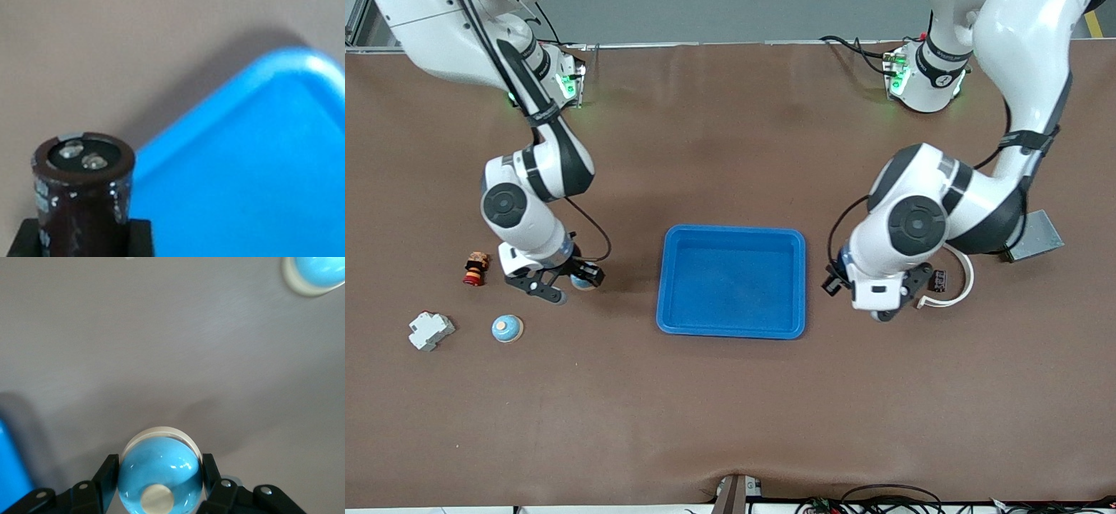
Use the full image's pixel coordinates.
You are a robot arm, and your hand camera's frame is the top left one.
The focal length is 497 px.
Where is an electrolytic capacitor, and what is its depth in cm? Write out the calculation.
Location: (83, 252)
Endpoints: (41, 241), (127, 241)
Apparent size = 127 − 41 = 86 px
Physical size ≈ 2.4 cm
Depth = focal length × physical size / apparent size = 497 × 2.4 / 86 = 13.9 cm
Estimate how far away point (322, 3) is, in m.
0.312
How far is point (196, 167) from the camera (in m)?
0.350
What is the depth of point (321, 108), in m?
0.327
